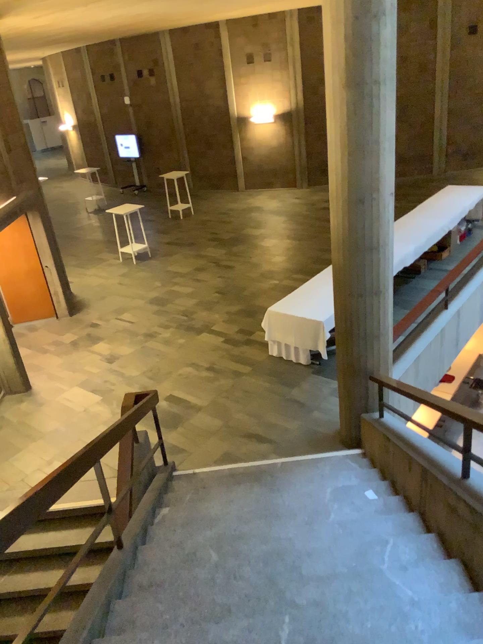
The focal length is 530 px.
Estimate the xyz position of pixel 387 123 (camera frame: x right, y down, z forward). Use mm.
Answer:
(1136, -1482, 4105)

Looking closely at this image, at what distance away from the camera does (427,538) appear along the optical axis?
325cm

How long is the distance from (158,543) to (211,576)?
0.65 meters

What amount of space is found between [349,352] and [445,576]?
7.82ft

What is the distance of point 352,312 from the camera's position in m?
4.74

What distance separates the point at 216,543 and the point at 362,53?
361 centimetres

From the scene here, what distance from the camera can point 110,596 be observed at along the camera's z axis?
302 centimetres

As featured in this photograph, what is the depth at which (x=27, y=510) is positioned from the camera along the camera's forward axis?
2.09 meters

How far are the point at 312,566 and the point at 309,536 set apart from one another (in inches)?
16.1

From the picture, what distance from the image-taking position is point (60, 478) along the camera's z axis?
250 centimetres

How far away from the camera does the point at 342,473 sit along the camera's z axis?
4.69m

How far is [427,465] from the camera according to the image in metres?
3.32

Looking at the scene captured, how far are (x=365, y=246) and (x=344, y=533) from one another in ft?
7.50

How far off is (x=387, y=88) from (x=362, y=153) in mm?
496

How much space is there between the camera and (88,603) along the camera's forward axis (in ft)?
8.70

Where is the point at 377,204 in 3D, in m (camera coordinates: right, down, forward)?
(1.12, -0.91, 4.36)

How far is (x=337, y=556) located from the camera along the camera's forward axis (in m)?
3.13

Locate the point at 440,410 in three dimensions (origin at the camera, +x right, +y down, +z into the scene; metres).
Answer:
(1.19, 0.57, 3.16)
